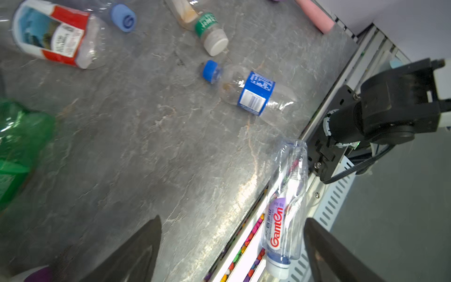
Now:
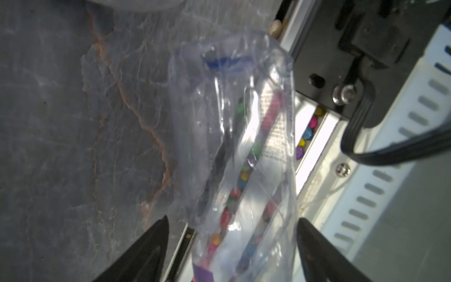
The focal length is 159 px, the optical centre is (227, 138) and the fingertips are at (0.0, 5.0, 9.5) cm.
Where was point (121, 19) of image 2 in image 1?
[256, 122]
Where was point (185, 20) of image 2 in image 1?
[273, 128]
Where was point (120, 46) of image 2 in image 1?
[253, 128]
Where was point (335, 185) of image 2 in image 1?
[315, 202]
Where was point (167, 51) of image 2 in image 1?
[266, 134]
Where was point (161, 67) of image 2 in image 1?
[263, 138]
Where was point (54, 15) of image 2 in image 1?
[238, 114]
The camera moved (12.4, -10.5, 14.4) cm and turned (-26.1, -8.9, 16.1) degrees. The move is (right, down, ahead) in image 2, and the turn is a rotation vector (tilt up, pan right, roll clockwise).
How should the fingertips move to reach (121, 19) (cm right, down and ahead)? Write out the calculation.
Match in image 1: (256, 122)
Lens distortion: small
Without the rotation = (256, 122) rotated by (26.1, 8.9, -16.1) degrees = (272, 23)
Disparity in x = 272 - 121 = 151 px
Pixels from centre = 272 - 227 = 45 px
Depth = (focal length * move right - pixels from centre * move ahead) / disparity = (159 * 12.4 - 45 * 14.4) / 151 = (1971.6 - 648) / 151 = 1323.6 / 151 = 8.8 cm
Right of the camera ~ -5.9 cm
Down from the camera ~ -6.2 cm
From the fingertips = (right, down, depth) - fingertips = (-5.9, -6.2, 8.8) - (0.0, 5.0, 9.5) = (-5.9, -11.2, -0.7) cm
Is that point where the fingertips would close? no
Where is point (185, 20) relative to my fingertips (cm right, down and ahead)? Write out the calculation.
Match in image 1: (273, 128)
Lens distortion: small
Without the rotation = (273, 128) rotated by (26.1, 8.9, -16.1) degrees = (295, 24)
Disparity in x = 295 - 185 = 110 px
Pixels from centre = 295 - 227 = 68 px
Depth = (focal length * move right - pixels from centre * move ahead) / disparity = (159 * 12.4 - 68 * 14.4) / 110 = (1971.6 - 979.2) / 110 = 992.4 / 110 = 9.0 cm
Right of the camera ~ -2.4 cm
Down from the camera ~ -6.3 cm
From the fingertips = (right, down, depth) - fingertips = (-2.4, -6.3, 9.0) - (0.0, 5.0, 9.5) = (-2.4, -11.3, -0.5) cm
Is that point where the fingertips would close? no
